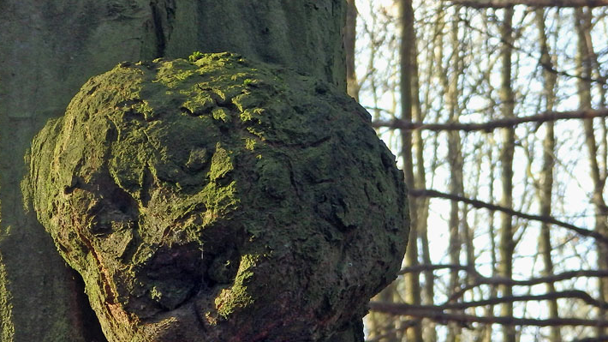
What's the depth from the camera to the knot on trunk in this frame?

The camera is 45.6 inches from the knot on trunk.

